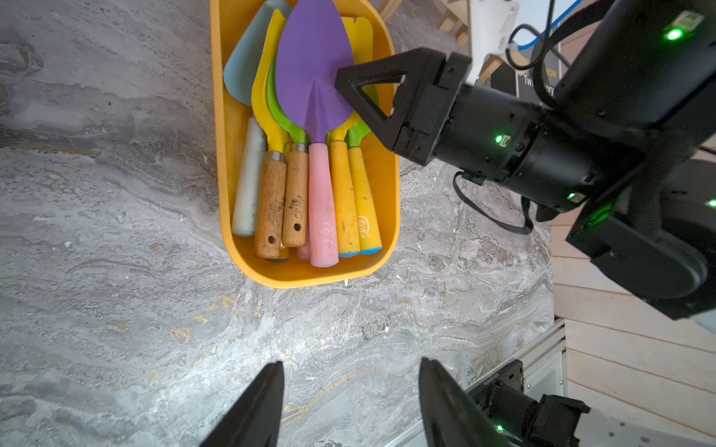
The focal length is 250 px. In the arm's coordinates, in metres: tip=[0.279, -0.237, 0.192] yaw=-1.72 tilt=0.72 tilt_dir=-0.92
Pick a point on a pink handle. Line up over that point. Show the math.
Pink handle: at (322, 208)
Where the gripper would land: (257, 287)
Error right in the picture: about 0.042 m
Error up in the picture: about 0.069 m
Picture right, in the arm's axes = (cos(yaw), sin(yaw)) = (cos(-1.72), sin(-1.72)) = (-0.149, -0.989)
Picture up, in the arm's axes = (-sin(yaw), cos(yaw)) = (0.989, -0.149)
Move = error right * picture right + error up * picture up = 0.042 * (-0.149, -0.989) + 0.069 * (0.989, -0.149) = (0.062, -0.052) m
New position = tip + move = (0.279, -0.237) + (0.062, -0.052) = (0.341, -0.289) m
Length of the move = sqrt(0.062^2 + (-0.052)^2) = 0.081 m
Already lined up (within 0.02 m)? 0.081 >= 0.02, so no
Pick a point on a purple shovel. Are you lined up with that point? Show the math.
Purple shovel: at (314, 47)
Where the gripper would land: (257, 287)
Error right in the picture: about 0.029 m
Error up in the picture: about 0.191 m
Picture right, in the arm's axes = (cos(yaw), sin(yaw)) = (cos(-1.72), sin(-1.72)) = (-0.149, -0.989)
Picture up, in the arm's axes = (-sin(yaw), cos(yaw)) = (0.989, -0.149)
Move = error right * picture right + error up * picture up = 0.029 * (-0.149, -0.989) + 0.191 * (0.989, -0.149) = (0.185, -0.057) m
New position = tip + move = (0.279, -0.237) + (0.185, -0.057) = (0.464, -0.294) m
Length of the move = sqrt(0.185^2 + (-0.057)^2) = 0.194 m
Lined up (within 0.02 m)? 0.194 >= 0.02, so no
